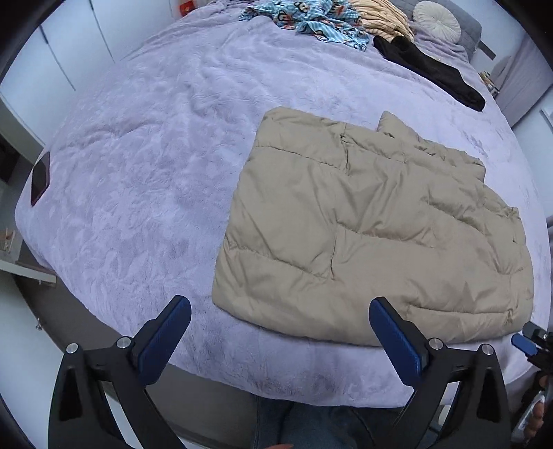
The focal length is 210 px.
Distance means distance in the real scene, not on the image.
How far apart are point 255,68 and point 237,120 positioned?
196mm

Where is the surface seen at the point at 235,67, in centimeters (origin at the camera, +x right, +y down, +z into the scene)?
(-9.8, -38.7, 37.1)

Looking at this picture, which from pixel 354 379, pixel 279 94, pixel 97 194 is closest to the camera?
pixel 354 379

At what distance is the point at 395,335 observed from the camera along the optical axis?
0.249ft

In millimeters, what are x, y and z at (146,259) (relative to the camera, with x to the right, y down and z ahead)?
(-153, 28, 213)

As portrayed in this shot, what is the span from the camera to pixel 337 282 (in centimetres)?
19.0

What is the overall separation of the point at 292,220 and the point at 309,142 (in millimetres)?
105

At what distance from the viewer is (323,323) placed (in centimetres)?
17.6

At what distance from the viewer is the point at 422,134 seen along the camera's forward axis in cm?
35.0

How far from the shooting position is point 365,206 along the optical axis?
0.210 meters

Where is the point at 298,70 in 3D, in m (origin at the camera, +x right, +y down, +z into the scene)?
(0.046, -0.376, 0.379)

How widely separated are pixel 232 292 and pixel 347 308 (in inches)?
4.21

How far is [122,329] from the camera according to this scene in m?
0.184

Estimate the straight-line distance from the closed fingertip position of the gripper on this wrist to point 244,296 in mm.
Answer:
70

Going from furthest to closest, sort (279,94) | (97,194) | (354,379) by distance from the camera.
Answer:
(279,94) → (97,194) → (354,379)

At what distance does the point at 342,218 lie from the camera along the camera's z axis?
0.207 metres

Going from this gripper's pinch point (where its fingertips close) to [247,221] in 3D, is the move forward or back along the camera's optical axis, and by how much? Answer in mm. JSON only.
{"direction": "forward", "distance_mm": 71}

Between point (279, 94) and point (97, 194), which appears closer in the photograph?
point (97, 194)

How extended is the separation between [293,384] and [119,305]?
21.3cm

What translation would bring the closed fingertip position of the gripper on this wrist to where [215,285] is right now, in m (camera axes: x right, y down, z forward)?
(-0.061, 0.013, 0.068)

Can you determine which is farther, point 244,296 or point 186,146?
point 186,146

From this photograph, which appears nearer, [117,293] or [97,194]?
[117,293]

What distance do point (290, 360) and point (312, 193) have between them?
16.8cm

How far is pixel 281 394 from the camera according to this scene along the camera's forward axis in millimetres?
178

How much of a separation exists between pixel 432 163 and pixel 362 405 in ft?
1.079

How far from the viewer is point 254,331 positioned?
0.195 metres

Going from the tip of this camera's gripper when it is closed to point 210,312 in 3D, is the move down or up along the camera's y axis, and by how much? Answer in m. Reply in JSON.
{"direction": "down", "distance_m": 0.043}
